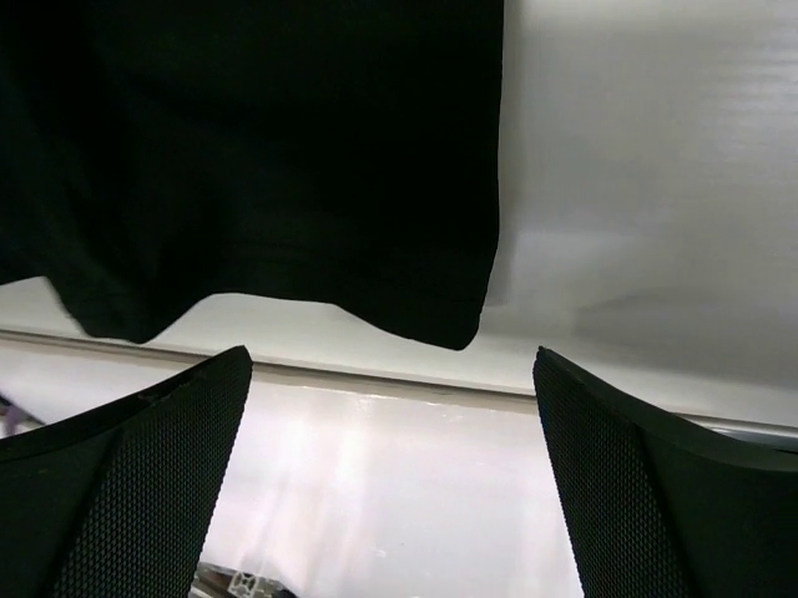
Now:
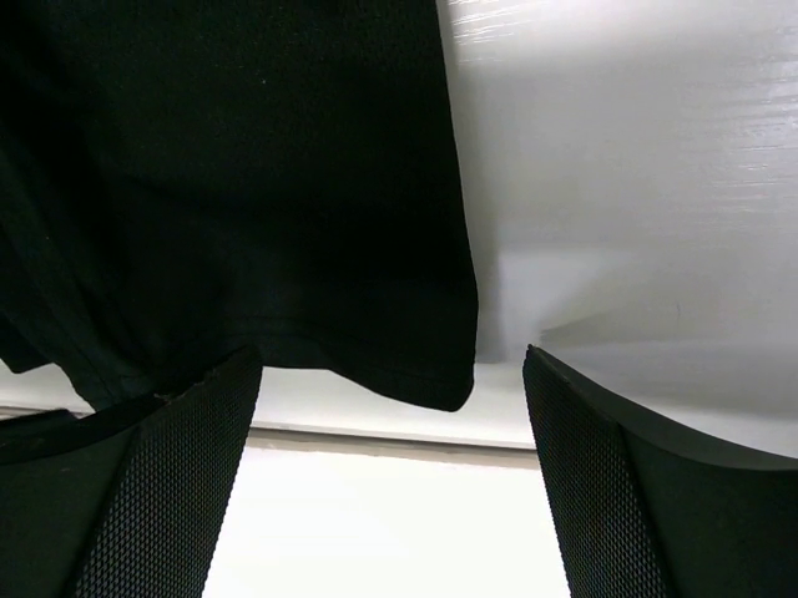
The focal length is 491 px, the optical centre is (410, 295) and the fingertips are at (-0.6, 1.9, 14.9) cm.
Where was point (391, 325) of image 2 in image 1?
[402, 261]
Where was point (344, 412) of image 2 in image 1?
[336, 349]
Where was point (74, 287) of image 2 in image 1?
[63, 194]
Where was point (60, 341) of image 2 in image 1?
[48, 252]
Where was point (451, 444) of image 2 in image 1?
[442, 385]
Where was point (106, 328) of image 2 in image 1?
[96, 243]
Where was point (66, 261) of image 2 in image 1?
[52, 164]
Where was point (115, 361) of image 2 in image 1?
[105, 278]
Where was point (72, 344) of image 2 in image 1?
[61, 256]
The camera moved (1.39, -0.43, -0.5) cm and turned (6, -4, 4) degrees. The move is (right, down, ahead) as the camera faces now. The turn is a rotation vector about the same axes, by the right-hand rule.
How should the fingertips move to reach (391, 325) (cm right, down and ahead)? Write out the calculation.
Same point in image 1: (402, 261)
Lens distortion: small
With the camera's turn undone = (402, 261) rotated by (-6, 4, -4) degrees = (436, 312)
Shift in x = 436 - 391 = 45 px
Pixels from centre = 436 - 410 = 26 px
Depth = (focal length * move right - pixels from centre * move ahead) / shift = (491 * 1.39 - 26 * (-0.5)) / 45 = (682.49 - (-13)) / 45 = 695.49 / 45 = 15.5 cm
Right of the camera = (x - centre x) * depth / focal length = (391 - 410) * 15.5 / 491 = -0.6 cm
Down from the camera = (y - centre y) * depth / focal length = (325 - 295) * 15.5 / 491 = 0.9 cm
From the fingertips = (right, down, depth) - fingertips = (-0.6, 0.9, 15.5) - (-0.6, 1.9, 14.9) = (0.0, -1.0, 0.6) cm
Would closing now pinch that exact spot? maybe
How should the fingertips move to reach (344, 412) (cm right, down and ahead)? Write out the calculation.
Same point in image 1: (336, 349)
Lens distortion: small
With the camera's turn undone = (336, 349) rotated by (-6, 4, -4) degrees = (376, 405)
Shift in x = 376 - 344 = 32 px
Pixels from centre = 376 - 410 = -34 px
Depth = (focal length * move right - pixels from centre * move ahead) / shift = (491 * 1.39 - (-34) * (-0.5)) / 32 = (682.49 - 17) / 32 = 665.49 / 32 = 20.8 cm
Right of the camera = (x - centre x) * depth / focal length = (344 - 410) * 20.8 / 491 = -2.8 cm
Down from the camera = (y - centre y) * depth / focal length = (412 - 295) * 20.8 / 491 = 5.0 cm
From the fingertips = (right, down, depth) - fingertips = (-2.8, 5.0, 20.8) - (-0.6, 1.9, 14.9) = (-2.2, 3.1, 5.9) cm
Would closing now pinch that exact spot? no
